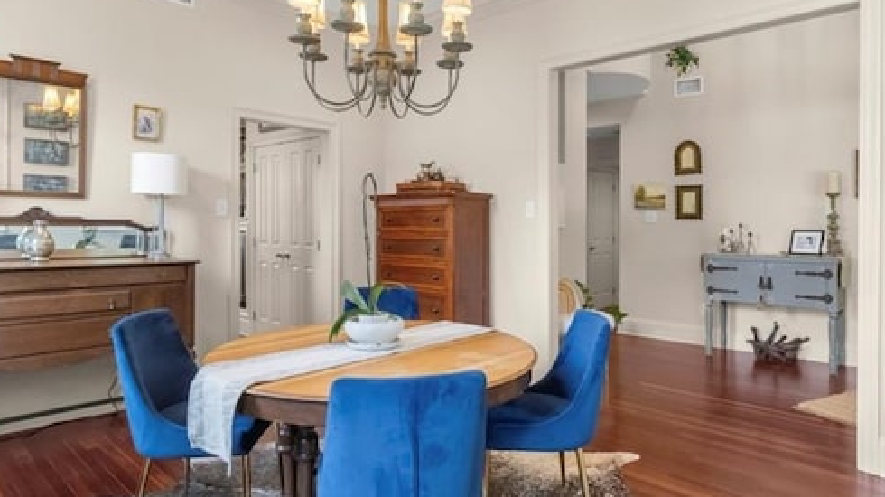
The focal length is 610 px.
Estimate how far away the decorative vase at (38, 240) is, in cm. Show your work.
Endpoints: (35, 220), (35, 262)
Physical size ≈ 23.6 cm
Apparent size = 262 − 220 = 42 px
Depth = focal length × physical size / apparent size = 610 × 23.6 / 42 = 342.8 cm
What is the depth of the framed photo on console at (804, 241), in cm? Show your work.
Endpoints: (788, 241), (825, 241)
Physical size ≈ 32.9 cm
Apparent size = 825 − 788 = 37 px
Depth = focal length × physical size / apparent size = 610 × 32.9 / 37 = 542.4 cm
